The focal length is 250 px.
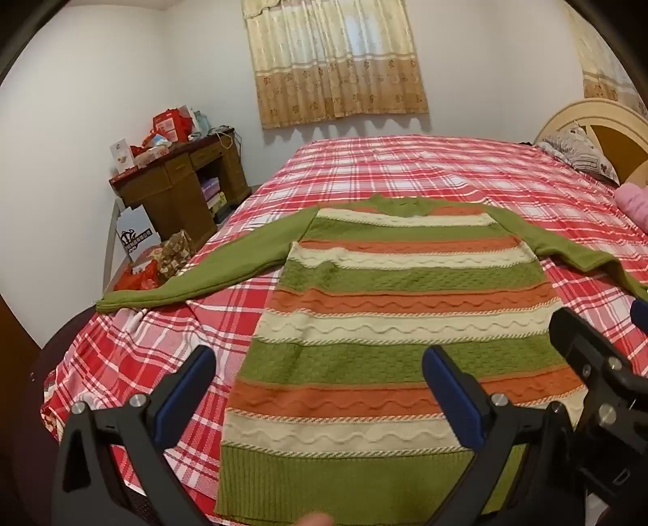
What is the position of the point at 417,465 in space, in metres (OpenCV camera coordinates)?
(0.085, 0.159, 0.150)

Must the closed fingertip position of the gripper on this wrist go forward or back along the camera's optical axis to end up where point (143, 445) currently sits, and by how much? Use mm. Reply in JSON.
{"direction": "back", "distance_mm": 88}

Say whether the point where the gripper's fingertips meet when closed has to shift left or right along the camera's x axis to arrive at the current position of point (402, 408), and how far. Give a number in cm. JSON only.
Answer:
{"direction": "right", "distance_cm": 7.9}

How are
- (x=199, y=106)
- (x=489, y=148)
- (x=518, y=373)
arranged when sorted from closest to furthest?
1. (x=518, y=373)
2. (x=489, y=148)
3. (x=199, y=106)

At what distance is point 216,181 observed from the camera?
1901 millimetres

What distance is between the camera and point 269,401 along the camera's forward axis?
216 mm

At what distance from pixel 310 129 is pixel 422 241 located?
2.116 metres

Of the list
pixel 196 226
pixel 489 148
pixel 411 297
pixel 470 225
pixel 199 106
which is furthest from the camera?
pixel 199 106

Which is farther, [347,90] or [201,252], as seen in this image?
[347,90]

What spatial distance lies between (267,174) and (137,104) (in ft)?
5.041

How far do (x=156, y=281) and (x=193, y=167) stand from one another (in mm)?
872

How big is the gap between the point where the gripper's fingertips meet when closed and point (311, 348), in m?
0.131

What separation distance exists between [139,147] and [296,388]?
217.7cm

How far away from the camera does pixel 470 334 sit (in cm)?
22.6

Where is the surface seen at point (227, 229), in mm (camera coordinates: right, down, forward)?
(-206, -108, 544)

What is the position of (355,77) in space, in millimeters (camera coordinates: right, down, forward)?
(340, -1681, 1587)

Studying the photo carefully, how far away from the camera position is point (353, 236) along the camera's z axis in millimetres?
403

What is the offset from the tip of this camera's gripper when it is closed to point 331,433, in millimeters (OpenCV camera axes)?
(15, 105, 58)

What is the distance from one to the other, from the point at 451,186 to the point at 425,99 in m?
1.797

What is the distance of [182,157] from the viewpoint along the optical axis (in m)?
1.387

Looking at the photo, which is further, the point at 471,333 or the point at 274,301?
the point at 274,301

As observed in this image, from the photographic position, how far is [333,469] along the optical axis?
0.164 metres

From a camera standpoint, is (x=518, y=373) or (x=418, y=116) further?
(x=418, y=116)

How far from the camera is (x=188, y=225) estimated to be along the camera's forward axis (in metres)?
1.536

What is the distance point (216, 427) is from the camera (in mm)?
204

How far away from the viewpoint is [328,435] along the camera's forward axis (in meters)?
0.187

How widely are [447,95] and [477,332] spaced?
2377 mm
